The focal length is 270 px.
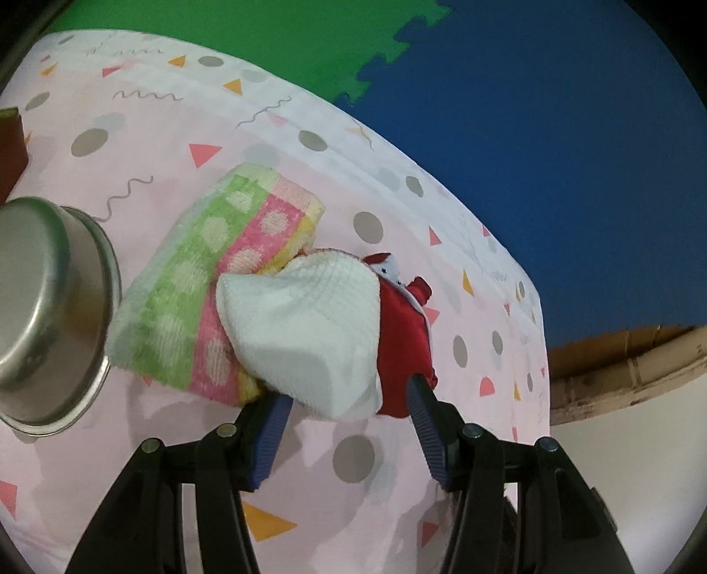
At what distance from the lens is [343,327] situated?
114mm

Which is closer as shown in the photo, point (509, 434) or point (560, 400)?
point (509, 434)

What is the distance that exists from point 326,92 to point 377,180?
6.05 inches

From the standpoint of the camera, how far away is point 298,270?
123 mm

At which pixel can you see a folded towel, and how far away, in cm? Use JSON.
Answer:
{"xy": [208, 283], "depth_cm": 9.7}

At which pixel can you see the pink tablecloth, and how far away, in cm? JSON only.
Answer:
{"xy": [313, 482], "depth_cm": 13.4}

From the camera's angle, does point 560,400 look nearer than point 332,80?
No

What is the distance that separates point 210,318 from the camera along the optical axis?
9.1 cm

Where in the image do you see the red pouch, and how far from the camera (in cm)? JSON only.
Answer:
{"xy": [404, 340], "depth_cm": 14.2}

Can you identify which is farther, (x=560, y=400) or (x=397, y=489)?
(x=560, y=400)

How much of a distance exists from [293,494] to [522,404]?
35.2cm

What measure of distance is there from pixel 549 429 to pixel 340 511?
1.615 ft

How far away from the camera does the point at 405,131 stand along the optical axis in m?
0.302

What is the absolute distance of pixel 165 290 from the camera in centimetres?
8.1

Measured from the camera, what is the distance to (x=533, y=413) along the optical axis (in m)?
0.347

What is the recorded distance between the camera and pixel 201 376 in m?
0.082

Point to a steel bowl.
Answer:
[49, 309]

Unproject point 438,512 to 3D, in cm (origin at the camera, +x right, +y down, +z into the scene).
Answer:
(7.9, 18.3, 17.7)

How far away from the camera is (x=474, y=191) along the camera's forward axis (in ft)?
1.185

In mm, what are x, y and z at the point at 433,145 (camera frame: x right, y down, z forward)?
(116, -219, 312)

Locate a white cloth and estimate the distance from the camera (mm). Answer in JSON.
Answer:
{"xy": [305, 331], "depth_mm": 102}

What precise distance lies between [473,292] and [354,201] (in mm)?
187
